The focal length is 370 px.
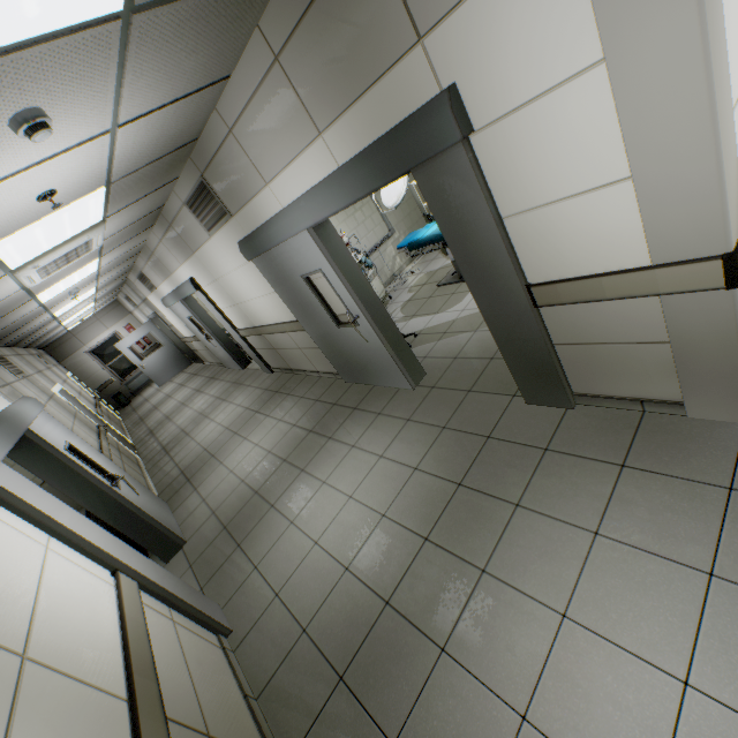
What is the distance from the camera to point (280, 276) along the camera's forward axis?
14.4 ft

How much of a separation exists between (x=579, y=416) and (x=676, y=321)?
103 cm

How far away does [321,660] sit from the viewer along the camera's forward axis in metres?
2.48

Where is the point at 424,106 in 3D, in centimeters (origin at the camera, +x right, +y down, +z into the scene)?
(30, -141, 198)

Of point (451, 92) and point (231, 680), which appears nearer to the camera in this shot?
point (451, 92)

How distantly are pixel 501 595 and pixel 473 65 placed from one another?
285 centimetres

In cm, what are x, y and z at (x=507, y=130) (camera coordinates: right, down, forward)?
(71, -122, 189)

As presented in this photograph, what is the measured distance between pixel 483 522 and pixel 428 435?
3.69ft

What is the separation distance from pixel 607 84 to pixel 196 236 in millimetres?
5204

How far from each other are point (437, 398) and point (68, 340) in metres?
15.6

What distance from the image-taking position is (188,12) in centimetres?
178

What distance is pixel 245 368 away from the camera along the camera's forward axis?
915 centimetres

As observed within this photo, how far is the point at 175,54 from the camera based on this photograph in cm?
204

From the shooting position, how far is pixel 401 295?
702 cm

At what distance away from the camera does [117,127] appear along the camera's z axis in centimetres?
237

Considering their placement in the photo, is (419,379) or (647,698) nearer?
(647,698)

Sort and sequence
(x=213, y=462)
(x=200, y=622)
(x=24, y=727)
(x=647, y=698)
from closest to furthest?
(x=24, y=727)
(x=647, y=698)
(x=200, y=622)
(x=213, y=462)

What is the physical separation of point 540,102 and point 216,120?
9.20ft

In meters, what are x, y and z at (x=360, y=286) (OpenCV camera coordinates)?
(-0.09, -0.86, 3.83)

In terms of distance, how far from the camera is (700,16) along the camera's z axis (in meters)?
1.26

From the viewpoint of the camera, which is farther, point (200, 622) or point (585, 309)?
point (200, 622)

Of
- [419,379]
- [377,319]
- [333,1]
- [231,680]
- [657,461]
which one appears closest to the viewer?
[333,1]

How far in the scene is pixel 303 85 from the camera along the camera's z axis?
8.05 feet
